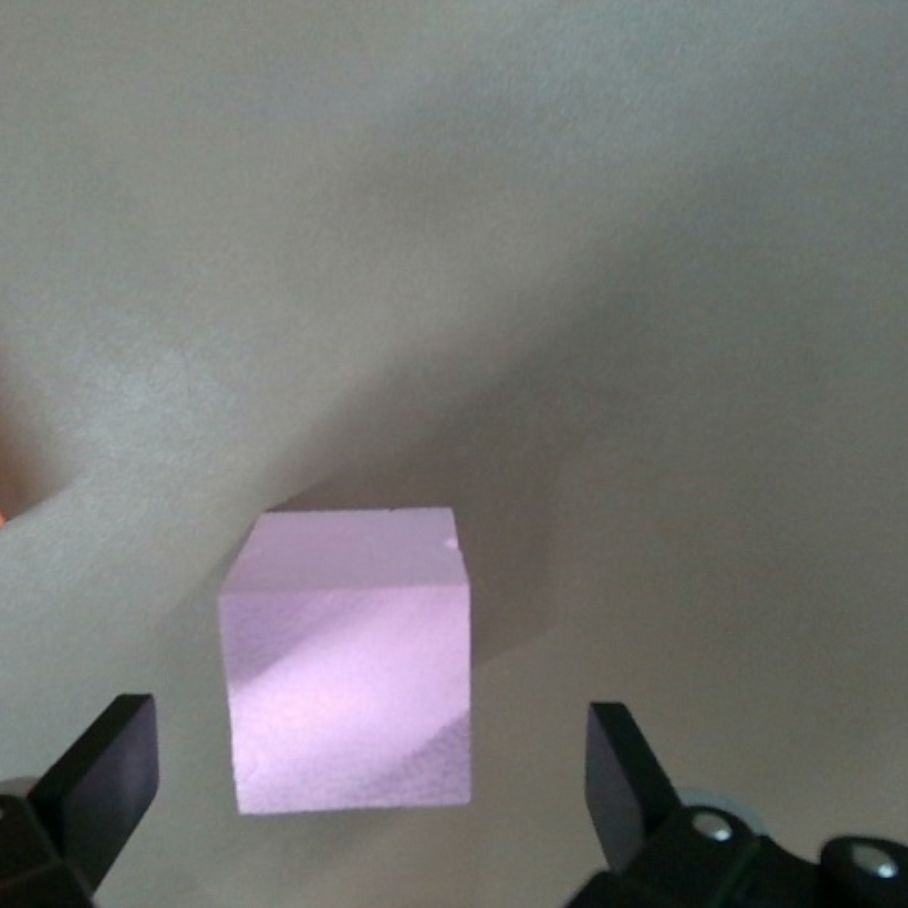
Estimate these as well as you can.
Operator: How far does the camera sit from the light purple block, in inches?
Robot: approx. 6.8 inches
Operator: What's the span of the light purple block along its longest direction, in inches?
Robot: approx. 3.2 inches
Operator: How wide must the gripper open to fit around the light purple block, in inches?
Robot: approx. 2.3 inches
